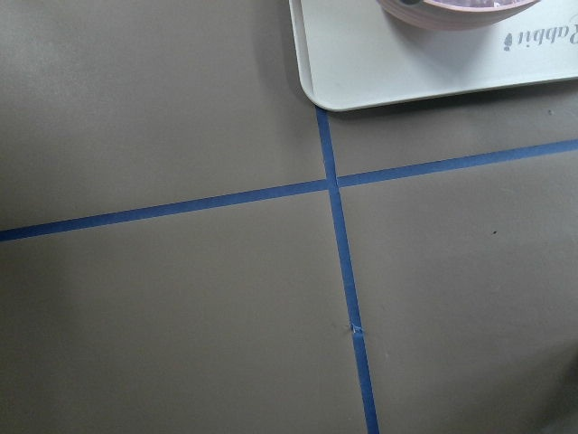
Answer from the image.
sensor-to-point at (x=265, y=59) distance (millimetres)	388
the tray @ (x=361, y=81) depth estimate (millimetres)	381
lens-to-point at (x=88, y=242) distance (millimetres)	386
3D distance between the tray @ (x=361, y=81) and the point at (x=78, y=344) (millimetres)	351
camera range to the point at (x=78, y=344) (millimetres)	381
